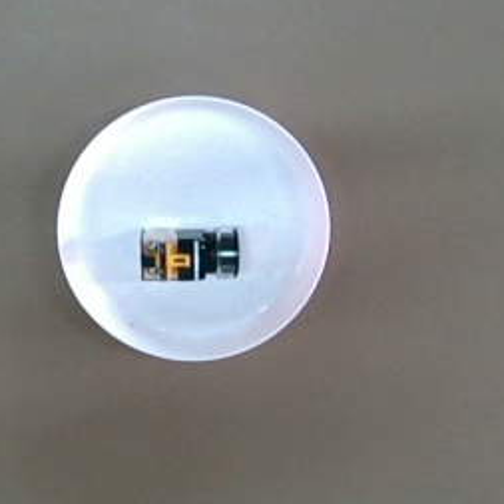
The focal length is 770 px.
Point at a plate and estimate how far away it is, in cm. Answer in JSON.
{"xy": [202, 164], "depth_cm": 52.5}
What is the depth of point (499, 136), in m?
0.527
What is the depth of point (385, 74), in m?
0.514
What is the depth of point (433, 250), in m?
0.550
